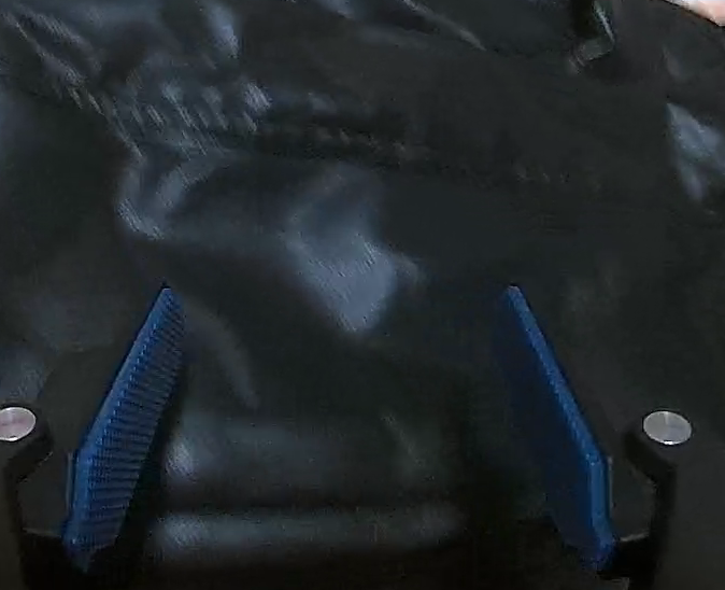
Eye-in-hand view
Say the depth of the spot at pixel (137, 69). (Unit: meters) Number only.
0.17
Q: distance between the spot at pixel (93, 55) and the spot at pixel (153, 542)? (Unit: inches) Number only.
5
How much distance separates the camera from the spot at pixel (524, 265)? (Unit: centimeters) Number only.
19
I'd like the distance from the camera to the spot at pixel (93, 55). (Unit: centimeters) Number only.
17
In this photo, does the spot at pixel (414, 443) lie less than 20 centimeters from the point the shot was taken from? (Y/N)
Y
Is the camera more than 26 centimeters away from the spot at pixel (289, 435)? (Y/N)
N
